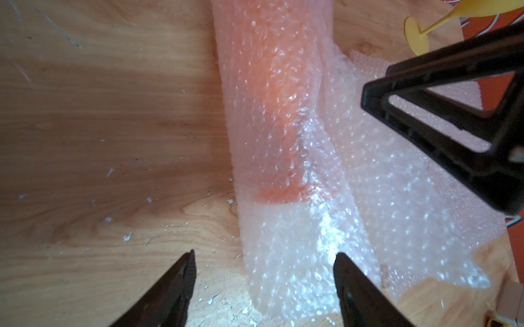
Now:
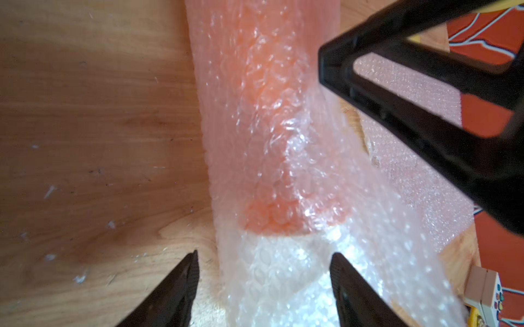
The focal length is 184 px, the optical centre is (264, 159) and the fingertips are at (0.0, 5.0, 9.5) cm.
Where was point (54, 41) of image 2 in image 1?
[116, 67]
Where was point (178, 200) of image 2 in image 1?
[198, 184]
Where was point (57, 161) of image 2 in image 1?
[115, 151]
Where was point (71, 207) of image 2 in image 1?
[122, 184]
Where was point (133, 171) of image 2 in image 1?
[165, 160]
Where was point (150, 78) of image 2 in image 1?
[179, 91]
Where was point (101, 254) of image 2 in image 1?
[141, 222]
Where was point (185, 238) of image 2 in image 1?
[202, 216]
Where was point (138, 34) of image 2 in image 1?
[171, 59]
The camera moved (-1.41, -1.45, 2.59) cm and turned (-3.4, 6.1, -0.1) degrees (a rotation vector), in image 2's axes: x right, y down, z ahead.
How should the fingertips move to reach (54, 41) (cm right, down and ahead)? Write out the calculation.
In image 1: (116, 67)
Lens distortion: small
Corrected for the turn = (116, 67) rotated by (3.4, -6.1, 0.1) degrees = (75, 42)
Parallax in x = 75 - 54 = 21 px
Pixels from centre = 75 - 264 = -189 px
Depth = (focal length * move right - pixels from centre * move ahead) / parallax = (184 * (-1.41) - (-189) * 2.59) / 21 = (-259.44 - (-489.51)) / 21 = 230.07 / 21 = 11.0 cm
Right of the camera ~ -12.6 cm
Down from the camera ~ -6.6 cm
From the fingertips = (right, down, depth) - fingertips = (-12.6, -6.6, 11.0) - (0.0, 5.0, 9.5) = (-12.6, -11.6, 1.5) cm
Would closing now pinch that exact spot? no
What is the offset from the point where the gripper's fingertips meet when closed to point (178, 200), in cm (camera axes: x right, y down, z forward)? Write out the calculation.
In image 1: (198, 184)
Lens distortion: small
Corrected for the turn = (198, 184) rotated by (3.4, -6.1, 0.1) degrees = (175, 174)
Parallax in y = 174 - 200 = -26 px
Pixels from centre = 174 - 159 = 15 px
Depth = (focal length * move down - pixels from centre * move ahead) / parallax = (184 * (-1.45) - 15 * 2.59) / (-26) = (-266.8 - 38.85) / (-26) = -305.65 / (-26) = 11.8 cm
Right of the camera = (x - centre x) * depth / focal length = (178 - 264) * 11.8 / 184 = -5.5 cm
Down from the camera = (y - centre y) * depth / focal length = (200 - 159) * 11.8 / 184 = 2.6 cm
From the fingertips = (right, down, depth) - fingertips = (-5.5, 2.6, 11.8) - (0.0, 5.0, 9.5) = (-5.5, -2.4, 2.3) cm
Would closing now pinch that exact spot? no
